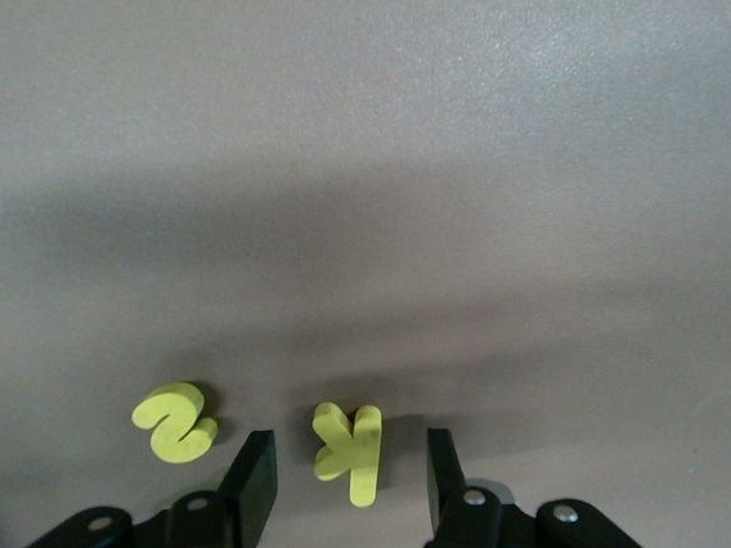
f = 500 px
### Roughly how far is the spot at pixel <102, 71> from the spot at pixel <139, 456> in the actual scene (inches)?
about 4.8 inches

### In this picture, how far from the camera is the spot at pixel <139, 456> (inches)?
about 6.7 inches

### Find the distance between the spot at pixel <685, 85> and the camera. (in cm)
about 13.7 centimetres

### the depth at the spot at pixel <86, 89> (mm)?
about 140 millimetres

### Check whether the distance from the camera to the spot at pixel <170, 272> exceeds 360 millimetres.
no

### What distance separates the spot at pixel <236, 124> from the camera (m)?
about 0.142 metres

